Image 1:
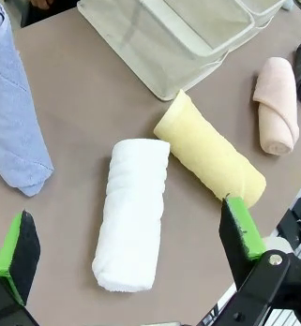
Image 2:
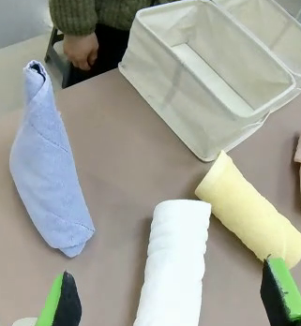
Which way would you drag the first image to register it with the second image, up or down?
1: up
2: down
2

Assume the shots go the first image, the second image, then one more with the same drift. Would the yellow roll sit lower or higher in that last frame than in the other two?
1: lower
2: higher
1

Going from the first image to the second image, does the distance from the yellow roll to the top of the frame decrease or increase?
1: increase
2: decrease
1

